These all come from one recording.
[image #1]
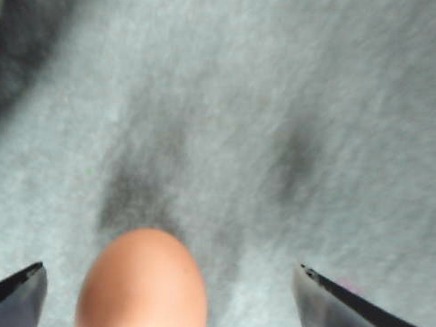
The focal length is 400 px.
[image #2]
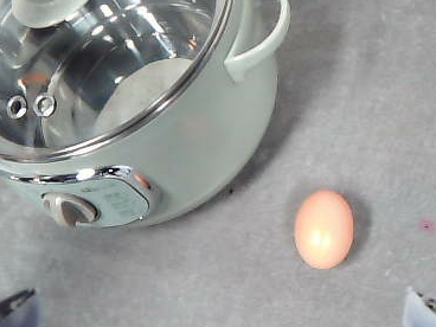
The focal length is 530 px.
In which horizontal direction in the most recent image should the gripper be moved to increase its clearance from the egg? Left.
